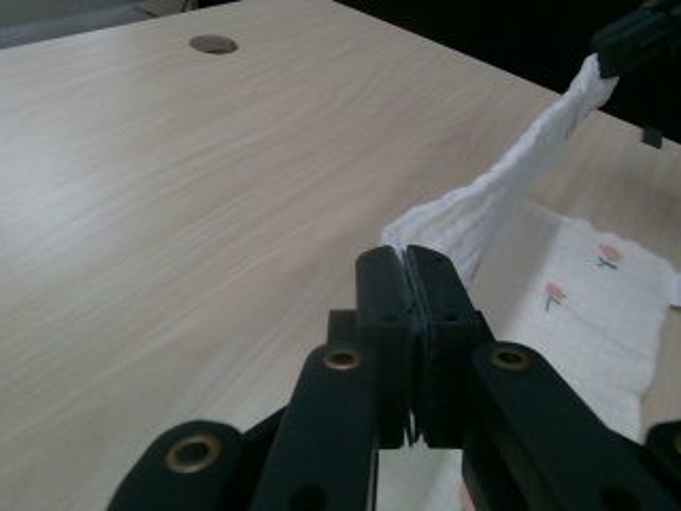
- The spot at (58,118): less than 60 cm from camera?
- Yes.
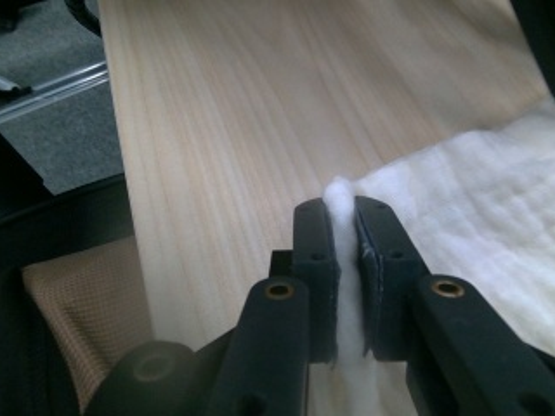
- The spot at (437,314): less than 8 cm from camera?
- Yes.
